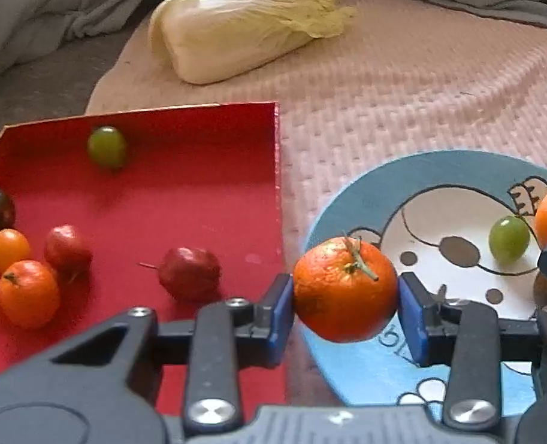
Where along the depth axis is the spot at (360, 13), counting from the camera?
45.7 cm
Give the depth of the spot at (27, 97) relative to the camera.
42.3 cm
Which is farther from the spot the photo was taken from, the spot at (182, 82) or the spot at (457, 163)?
the spot at (182, 82)
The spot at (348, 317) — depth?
13.8 cm
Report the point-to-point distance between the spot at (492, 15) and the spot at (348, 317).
47.2 cm
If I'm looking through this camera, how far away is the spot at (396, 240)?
26.4 cm
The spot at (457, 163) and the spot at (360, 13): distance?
27.2 cm
